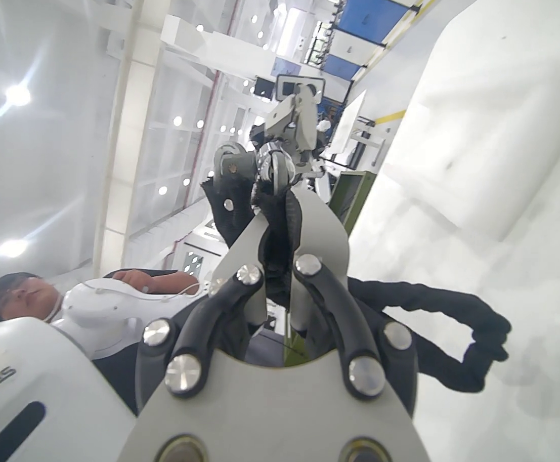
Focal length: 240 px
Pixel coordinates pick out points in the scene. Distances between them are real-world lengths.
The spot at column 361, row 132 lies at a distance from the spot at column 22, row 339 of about 304.0 cm.
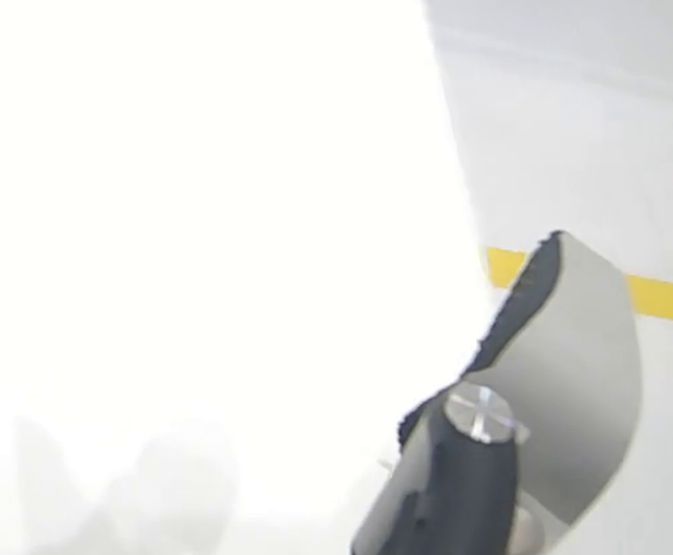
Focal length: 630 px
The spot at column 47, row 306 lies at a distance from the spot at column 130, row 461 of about 6.8 cm.
